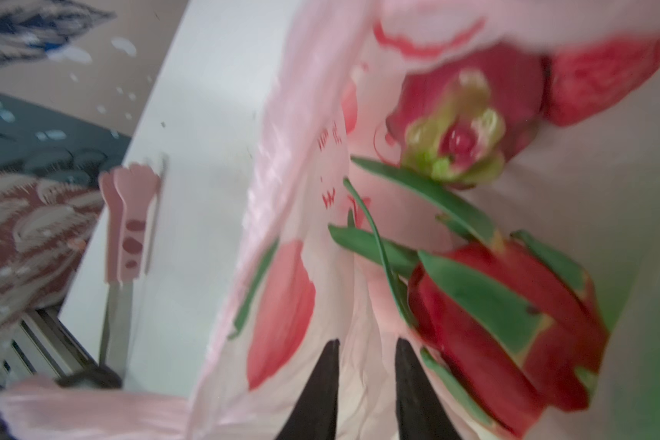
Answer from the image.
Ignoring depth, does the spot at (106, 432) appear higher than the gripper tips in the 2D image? No.
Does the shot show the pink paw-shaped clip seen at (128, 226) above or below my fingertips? The pink paw-shaped clip seen at (128, 226) appears above the fingertips in the shot.
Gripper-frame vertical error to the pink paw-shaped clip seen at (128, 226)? In the gripper's frame, the vertical correction needed to align with the pink paw-shaped clip seen at (128, 226) is 2.5 in down.
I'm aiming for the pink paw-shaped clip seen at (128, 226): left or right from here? For the pink paw-shaped clip seen at (128, 226), it's left.
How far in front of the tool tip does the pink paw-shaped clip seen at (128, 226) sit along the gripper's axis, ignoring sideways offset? Approximately 7.6 in.
